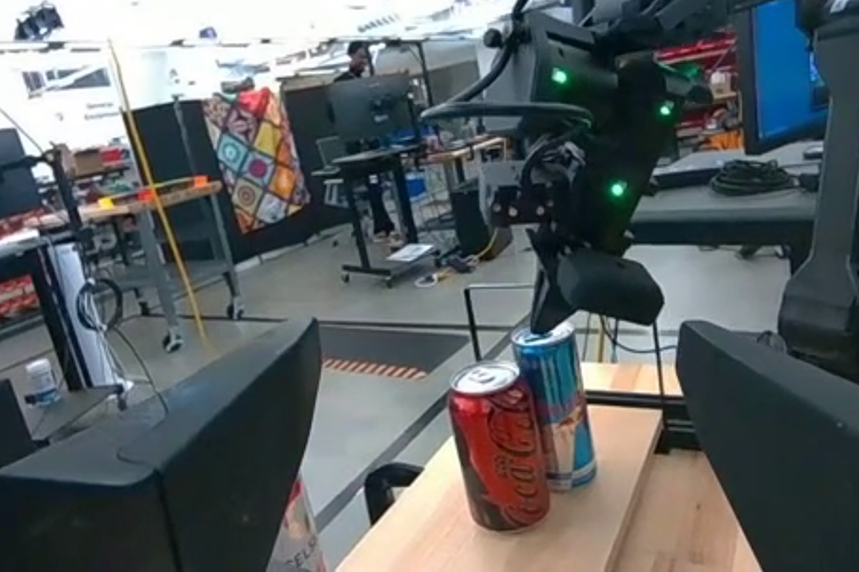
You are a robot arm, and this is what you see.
Input: How far do the arm's fingertips sit from the can at 497,437? A rough figure will do.
Output: 369 mm
